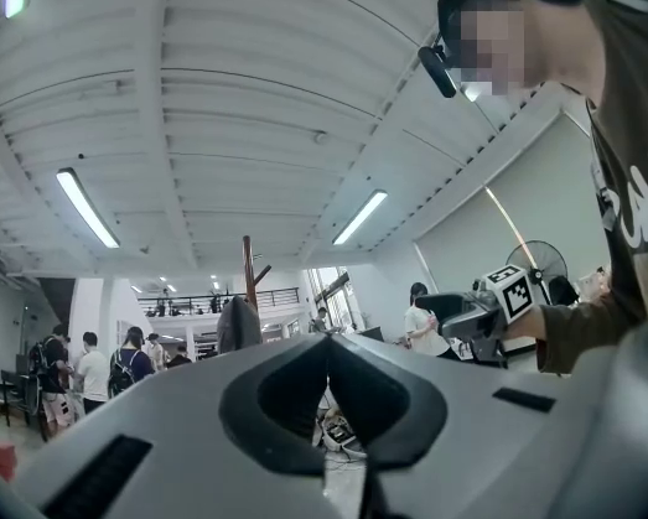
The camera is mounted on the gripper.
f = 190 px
Pixel column 231, row 258 lies at roughly 3.17 m from the camera.
Seen from the camera, pixel column 446, row 209 lies at a depth of 2.85 m.
Out of pixel column 243, row 120 and pixel column 279, row 280, the one further from the camera is pixel column 279, row 280.
